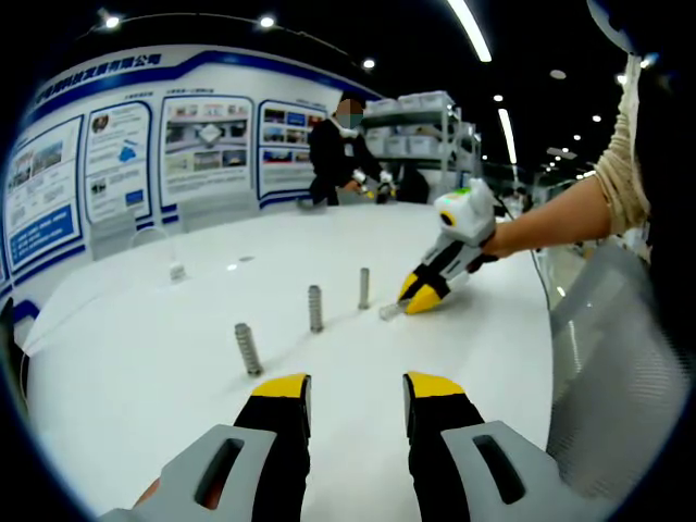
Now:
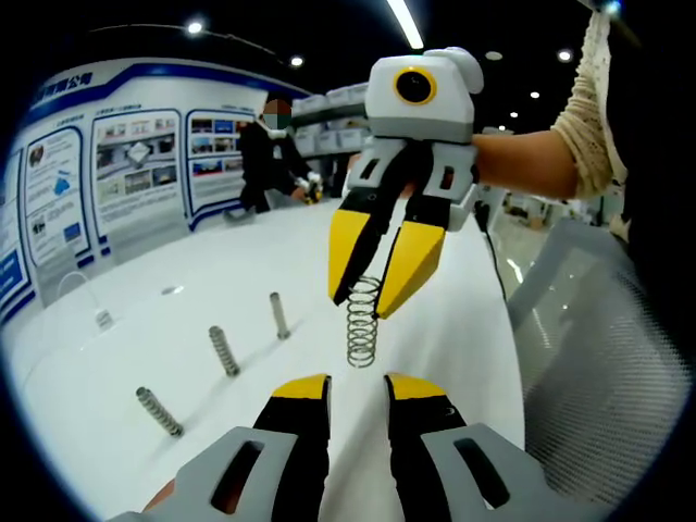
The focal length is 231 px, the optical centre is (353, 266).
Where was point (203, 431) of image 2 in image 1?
[284, 372]
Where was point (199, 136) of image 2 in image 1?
[271, 125]
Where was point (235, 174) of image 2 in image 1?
[305, 166]
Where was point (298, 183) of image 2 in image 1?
[368, 182]
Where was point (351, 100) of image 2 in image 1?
[422, 107]
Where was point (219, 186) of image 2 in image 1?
[288, 175]
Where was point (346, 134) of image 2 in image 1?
[415, 140]
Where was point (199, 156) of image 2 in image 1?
[270, 144]
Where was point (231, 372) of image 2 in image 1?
[315, 328]
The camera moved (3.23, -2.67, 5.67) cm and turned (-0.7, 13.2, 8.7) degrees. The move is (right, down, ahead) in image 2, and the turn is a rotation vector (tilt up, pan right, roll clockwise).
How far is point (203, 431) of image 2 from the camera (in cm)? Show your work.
In image 1: (284, 372)
Lens distortion: too large to triangulate
Depth ≈ 12.9 cm
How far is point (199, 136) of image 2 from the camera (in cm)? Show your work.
In image 1: (271, 125)
Lens distortion: too large to triangulate
Depth ≈ 165.3 cm
